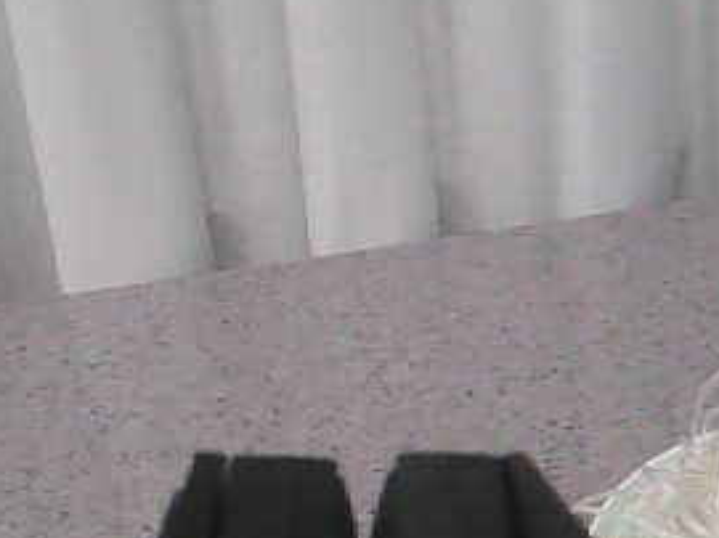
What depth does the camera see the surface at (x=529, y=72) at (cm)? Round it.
69cm
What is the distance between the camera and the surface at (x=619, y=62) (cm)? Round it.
68cm
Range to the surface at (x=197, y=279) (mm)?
684mm
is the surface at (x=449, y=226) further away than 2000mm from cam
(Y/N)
N
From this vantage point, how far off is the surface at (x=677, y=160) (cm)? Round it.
73cm
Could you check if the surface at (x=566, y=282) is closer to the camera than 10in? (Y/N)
N
